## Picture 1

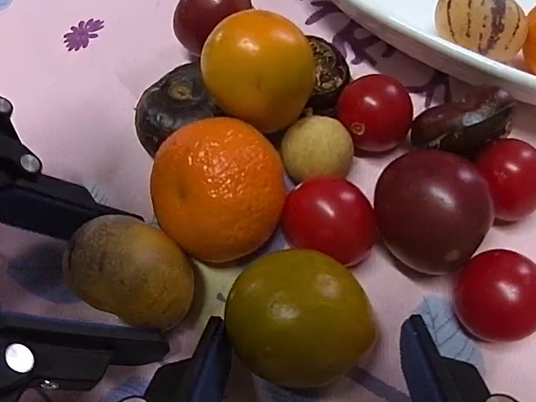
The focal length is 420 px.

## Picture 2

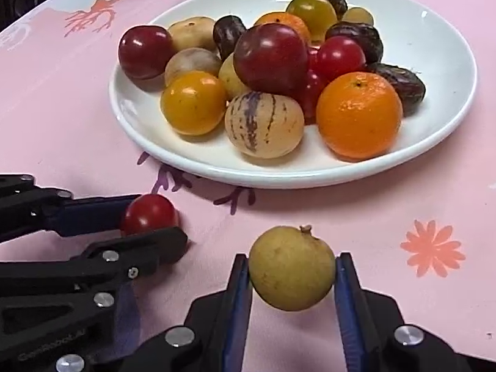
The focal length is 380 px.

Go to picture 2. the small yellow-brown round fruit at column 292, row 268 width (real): 26 millimeters
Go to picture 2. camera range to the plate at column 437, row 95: 239 millimeters
